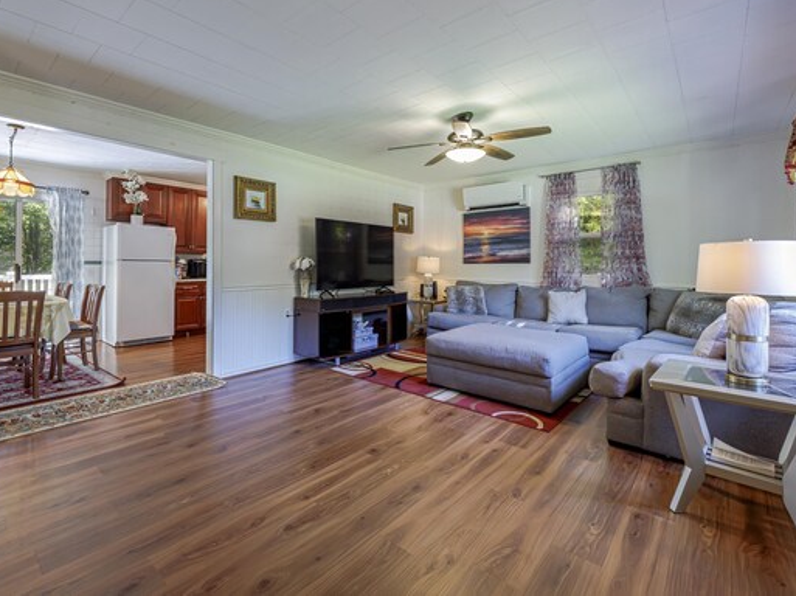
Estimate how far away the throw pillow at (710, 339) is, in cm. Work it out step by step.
Edges: (722, 313), (722, 358)
Actual size ≈ 27.0 cm
Size in the image = 358 − 313 = 45 px
Focal length ≈ 410 px
Distance from the camera = focal length × actual size ÷ size in the image = 410 × 27.0 ÷ 45 = 246.0 cm
